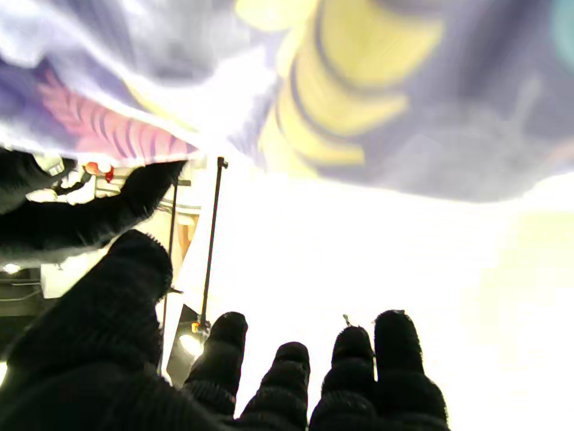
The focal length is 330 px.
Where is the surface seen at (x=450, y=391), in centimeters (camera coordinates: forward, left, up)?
(45.0, -22.2, -23.9)

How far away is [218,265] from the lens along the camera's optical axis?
100.1cm

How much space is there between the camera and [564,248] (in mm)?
413

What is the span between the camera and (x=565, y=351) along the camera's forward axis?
0.392 m

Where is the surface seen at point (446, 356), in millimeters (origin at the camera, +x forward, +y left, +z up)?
(461, -219, -195)

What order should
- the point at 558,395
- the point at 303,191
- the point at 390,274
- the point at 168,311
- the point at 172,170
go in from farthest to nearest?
the point at 168,311 > the point at 303,191 > the point at 390,274 > the point at 558,395 > the point at 172,170

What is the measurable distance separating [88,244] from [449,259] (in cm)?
46.8

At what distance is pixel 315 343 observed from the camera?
615 mm

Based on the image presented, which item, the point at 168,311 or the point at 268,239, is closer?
the point at 268,239

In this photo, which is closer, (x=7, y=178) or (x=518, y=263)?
(x=7, y=178)

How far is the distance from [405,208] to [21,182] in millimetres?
514

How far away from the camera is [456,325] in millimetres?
464

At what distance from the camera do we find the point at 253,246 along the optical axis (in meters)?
0.852

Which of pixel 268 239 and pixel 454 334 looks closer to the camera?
pixel 454 334

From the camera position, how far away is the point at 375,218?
586 millimetres

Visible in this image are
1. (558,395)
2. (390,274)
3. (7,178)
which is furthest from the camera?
(390,274)

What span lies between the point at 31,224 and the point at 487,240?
0.511 meters

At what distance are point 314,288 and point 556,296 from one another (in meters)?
0.363

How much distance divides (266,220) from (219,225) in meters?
0.276

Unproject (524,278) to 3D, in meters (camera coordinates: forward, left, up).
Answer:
(0.432, -0.300, -0.080)

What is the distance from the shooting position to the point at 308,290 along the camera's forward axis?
0.659 meters

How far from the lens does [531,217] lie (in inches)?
17.35

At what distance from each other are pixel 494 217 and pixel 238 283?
0.611 m
